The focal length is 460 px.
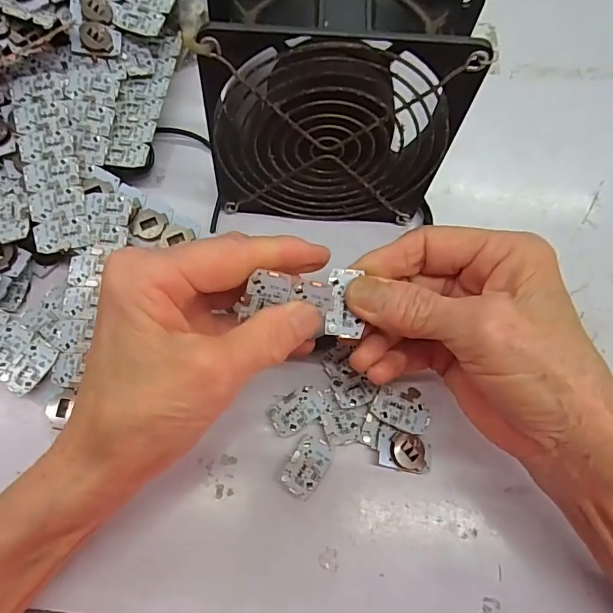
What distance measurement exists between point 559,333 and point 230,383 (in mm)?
118

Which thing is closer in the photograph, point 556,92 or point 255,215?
point 255,215

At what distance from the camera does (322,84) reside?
0.200 m

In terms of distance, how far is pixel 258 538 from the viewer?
8.45 inches

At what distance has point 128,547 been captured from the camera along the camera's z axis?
0.205m

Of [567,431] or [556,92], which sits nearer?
[567,431]

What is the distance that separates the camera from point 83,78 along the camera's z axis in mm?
268

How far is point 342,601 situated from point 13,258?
0.246m

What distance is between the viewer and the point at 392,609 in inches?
8.12

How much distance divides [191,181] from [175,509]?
20.0 cm

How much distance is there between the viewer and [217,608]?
20.0 centimetres

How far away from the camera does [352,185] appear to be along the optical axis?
25.8 cm

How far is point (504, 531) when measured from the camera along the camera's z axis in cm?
22.5

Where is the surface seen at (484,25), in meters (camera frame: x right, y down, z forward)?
(0.133, -0.212, 0.373)

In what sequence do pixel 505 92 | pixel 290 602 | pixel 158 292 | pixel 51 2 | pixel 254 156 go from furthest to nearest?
pixel 505 92
pixel 51 2
pixel 254 156
pixel 290 602
pixel 158 292

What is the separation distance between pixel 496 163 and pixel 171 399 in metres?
0.274

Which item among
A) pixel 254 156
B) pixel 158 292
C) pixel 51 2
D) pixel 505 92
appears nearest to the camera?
pixel 158 292

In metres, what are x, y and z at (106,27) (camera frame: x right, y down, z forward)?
(-0.123, -0.170, 0.281)

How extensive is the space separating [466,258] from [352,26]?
0.334 ft

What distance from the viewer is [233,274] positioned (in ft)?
0.574

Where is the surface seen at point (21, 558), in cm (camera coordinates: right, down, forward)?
(-10.4, 9.2, 15.5)

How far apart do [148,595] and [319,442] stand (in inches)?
4.18

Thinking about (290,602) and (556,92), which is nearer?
(290,602)
